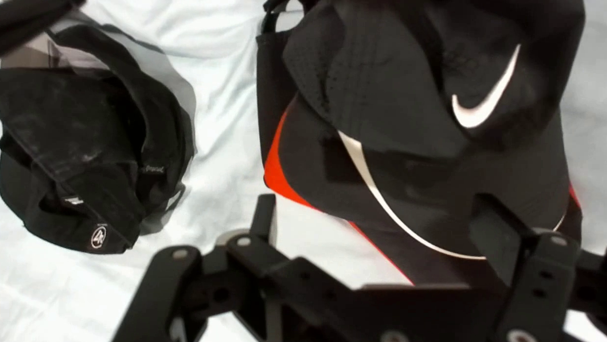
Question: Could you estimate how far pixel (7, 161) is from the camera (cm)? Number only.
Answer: 41.6

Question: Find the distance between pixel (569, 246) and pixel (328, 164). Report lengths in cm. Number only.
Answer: 13.3

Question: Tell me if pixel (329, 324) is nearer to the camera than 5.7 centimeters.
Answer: no

